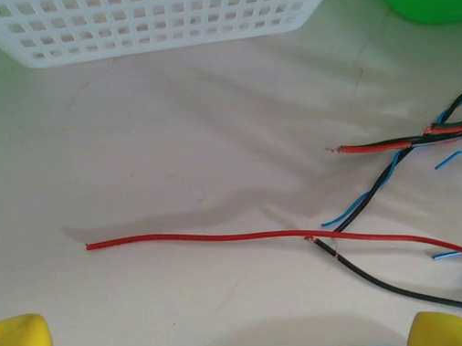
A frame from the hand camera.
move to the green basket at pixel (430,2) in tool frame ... Right: 13.7 cm; up: 8.7 cm; forward: 20.5 cm
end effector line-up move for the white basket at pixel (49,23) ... Left: 8.9 cm; up: 7.4 cm
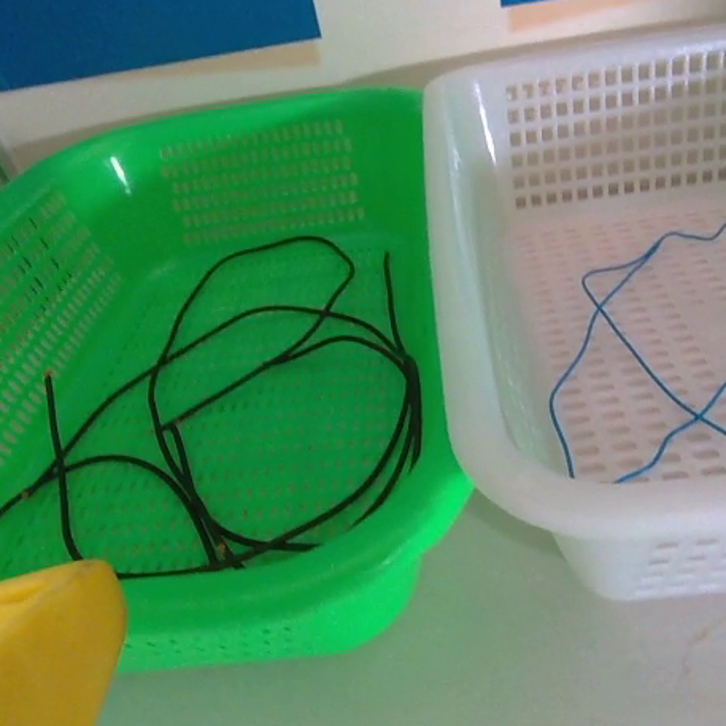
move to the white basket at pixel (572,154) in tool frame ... Right: 9.4 cm; up: 1.6 cm; forward: 35.9 cm
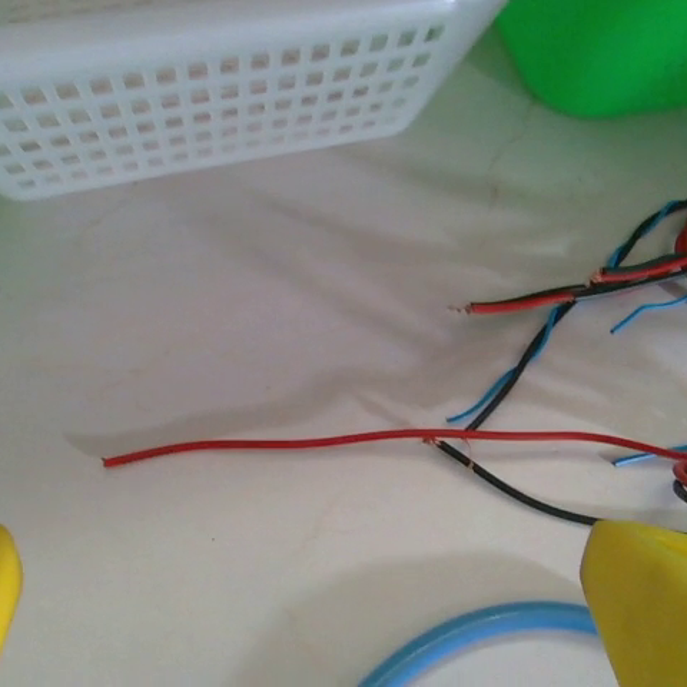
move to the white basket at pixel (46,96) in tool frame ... Left: 7.5 cm; up: 6.6 cm; forward: 11.3 cm
